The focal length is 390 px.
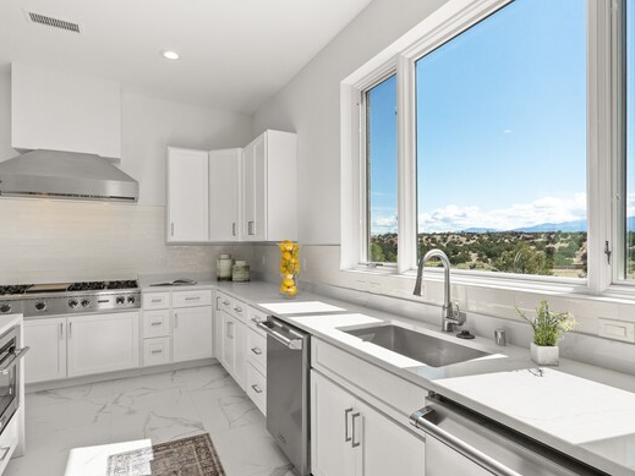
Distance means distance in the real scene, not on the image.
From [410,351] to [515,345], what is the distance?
55 cm

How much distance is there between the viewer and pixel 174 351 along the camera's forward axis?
12.8 ft

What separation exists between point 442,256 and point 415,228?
2.10ft

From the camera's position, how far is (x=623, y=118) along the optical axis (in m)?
1.37

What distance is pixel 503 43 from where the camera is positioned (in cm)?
187

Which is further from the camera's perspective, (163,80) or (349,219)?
(163,80)

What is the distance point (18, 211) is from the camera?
154 inches

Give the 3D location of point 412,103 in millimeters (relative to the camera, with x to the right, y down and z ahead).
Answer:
(613, -860, 2463)

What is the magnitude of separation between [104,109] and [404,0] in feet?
10.00

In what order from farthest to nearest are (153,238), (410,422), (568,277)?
(153,238) > (568,277) > (410,422)

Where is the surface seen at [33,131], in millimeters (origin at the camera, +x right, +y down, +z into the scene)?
(-2515, -947, 3621)

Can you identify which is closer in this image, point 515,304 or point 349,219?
point 515,304

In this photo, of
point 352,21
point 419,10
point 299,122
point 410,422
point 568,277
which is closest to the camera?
point 410,422

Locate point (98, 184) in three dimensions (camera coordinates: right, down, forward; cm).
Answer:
(-194, -48, 360)

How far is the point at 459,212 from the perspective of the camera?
7.04 ft

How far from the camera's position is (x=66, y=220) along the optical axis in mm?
4073

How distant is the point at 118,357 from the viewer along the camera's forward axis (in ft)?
12.2

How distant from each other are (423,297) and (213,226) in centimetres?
283

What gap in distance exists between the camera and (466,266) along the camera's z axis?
6.81ft

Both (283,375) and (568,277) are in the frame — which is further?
(283,375)

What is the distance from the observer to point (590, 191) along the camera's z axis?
1430mm

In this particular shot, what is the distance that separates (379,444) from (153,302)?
3007 mm

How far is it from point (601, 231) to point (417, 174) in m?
1.19
